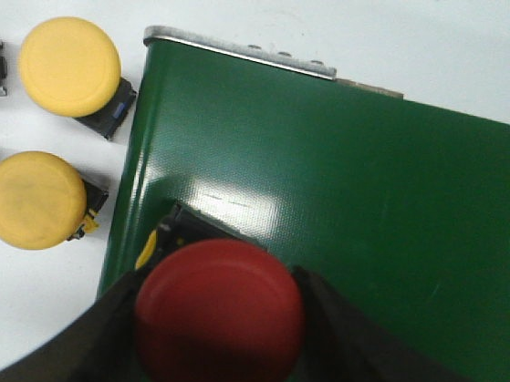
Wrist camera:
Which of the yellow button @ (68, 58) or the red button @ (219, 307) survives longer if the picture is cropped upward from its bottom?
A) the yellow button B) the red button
A
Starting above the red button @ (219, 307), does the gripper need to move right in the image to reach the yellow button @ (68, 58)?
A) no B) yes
A
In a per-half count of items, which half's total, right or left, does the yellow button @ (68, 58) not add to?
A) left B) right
B
